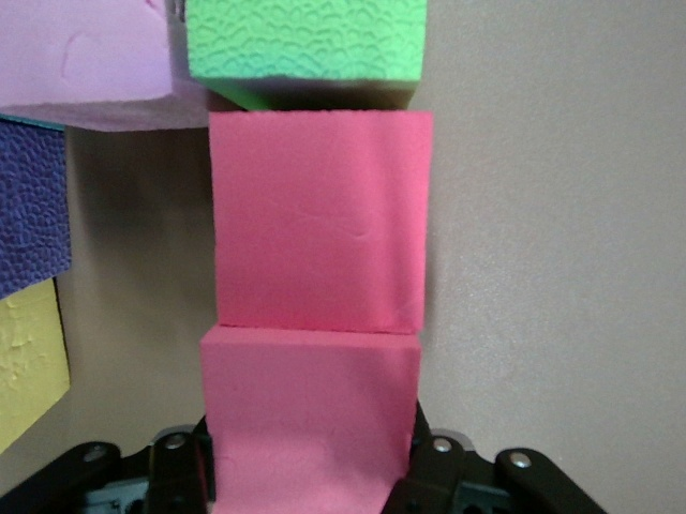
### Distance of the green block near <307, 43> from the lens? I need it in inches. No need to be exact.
Roughly 4 in.

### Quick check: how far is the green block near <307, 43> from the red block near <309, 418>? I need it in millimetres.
roughly 97 mm

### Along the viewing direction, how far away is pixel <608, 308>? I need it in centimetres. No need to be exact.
17 cm from the camera.

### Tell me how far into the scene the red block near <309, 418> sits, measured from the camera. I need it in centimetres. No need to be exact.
Around 11 cm.

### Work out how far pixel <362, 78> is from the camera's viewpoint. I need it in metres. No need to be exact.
The camera is 0.10 m from pixel <362, 78>.

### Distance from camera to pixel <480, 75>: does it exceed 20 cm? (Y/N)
N

